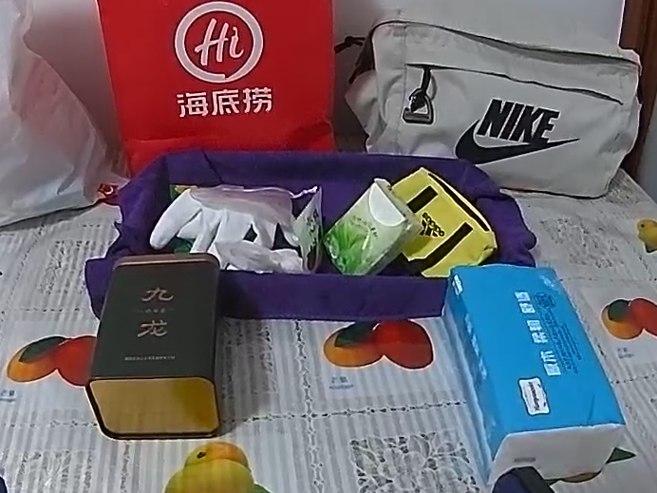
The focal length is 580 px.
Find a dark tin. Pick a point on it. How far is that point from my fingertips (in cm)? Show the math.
Where the fingertips would meet: at (248, 456), depth ≈ 13.1 cm
Dark tin: at (154, 349), depth ≈ 35.1 cm
Forward = object depth - fingertip depth = 35.1 - 13.1 = 22.0 cm
Right of the fingertips ≈ -5.8 cm
Down from the fingertips ≈ -0.8 cm
Distance = √(forward² + right² + down²) = √(22.0² + (-5.8)² + (-0.8)²) = 22.8 cm
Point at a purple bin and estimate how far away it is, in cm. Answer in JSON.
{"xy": [308, 296], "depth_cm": 44.3}
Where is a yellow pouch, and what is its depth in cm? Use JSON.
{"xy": [445, 225], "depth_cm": 46.9}
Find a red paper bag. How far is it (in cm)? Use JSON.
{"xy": [215, 35], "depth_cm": 51.6}
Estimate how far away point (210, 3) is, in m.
0.495
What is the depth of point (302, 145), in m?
0.598
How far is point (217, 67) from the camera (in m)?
0.539
